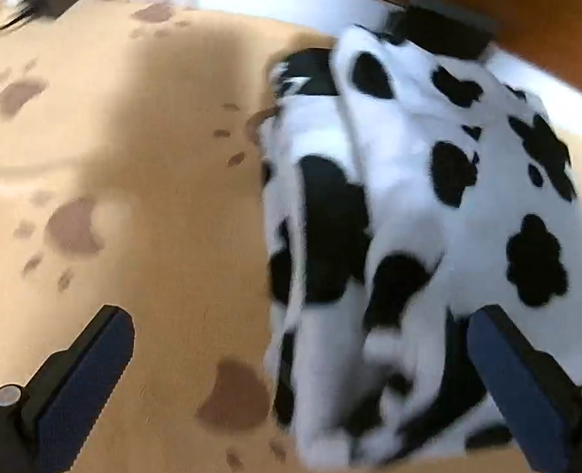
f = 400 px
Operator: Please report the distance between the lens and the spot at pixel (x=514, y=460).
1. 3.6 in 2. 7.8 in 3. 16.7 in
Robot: 2
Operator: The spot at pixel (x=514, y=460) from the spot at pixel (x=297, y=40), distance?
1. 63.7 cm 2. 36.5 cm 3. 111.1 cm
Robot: 2
